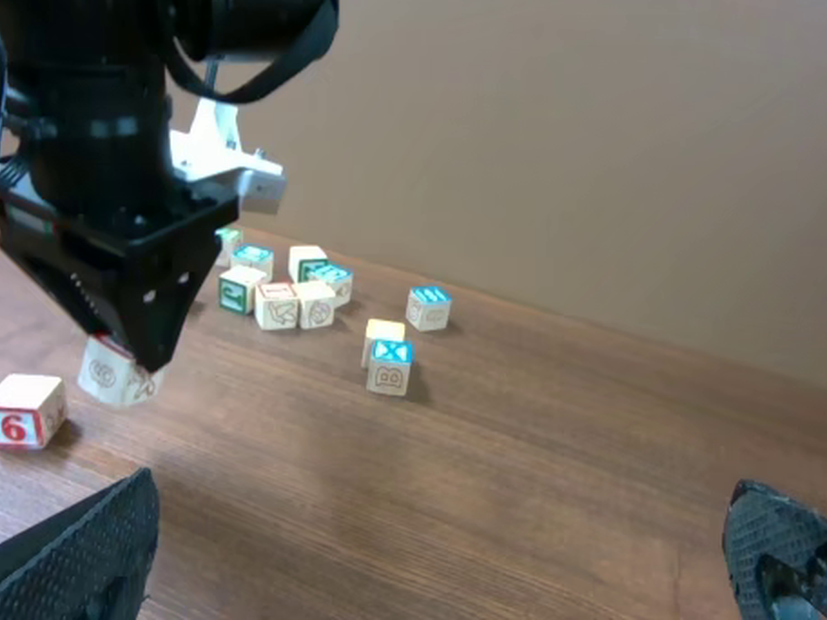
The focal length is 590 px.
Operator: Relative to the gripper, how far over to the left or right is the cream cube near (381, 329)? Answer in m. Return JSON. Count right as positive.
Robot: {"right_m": -0.051}
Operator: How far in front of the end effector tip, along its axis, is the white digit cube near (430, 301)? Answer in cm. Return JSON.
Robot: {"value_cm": 41.7}
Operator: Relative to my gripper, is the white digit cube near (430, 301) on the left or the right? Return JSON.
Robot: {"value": "left"}
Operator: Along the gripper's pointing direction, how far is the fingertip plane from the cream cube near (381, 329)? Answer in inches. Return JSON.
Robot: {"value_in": 13.6}
